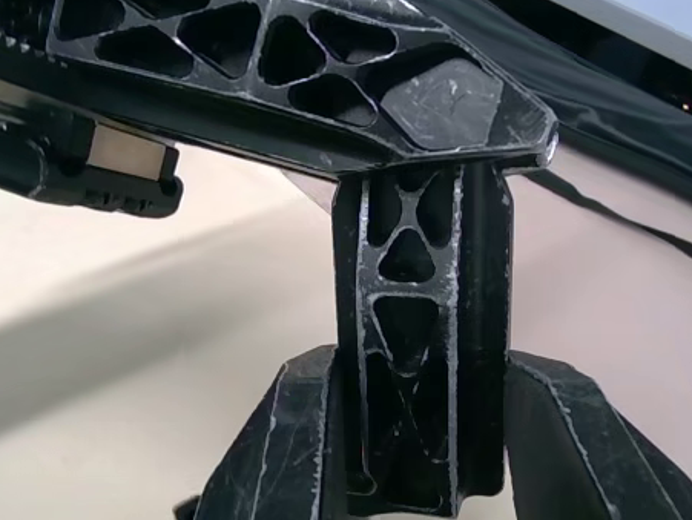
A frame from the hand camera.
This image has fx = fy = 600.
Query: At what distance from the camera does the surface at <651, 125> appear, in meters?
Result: 0.459 meters.
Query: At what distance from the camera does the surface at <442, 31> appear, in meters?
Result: 0.087 meters.
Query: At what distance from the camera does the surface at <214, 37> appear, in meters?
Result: 0.094 meters.
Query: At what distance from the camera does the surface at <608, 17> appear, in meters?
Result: 0.648 meters.
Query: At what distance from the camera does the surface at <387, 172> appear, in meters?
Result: 0.088 meters.
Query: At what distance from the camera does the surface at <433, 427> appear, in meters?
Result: 0.089 meters.
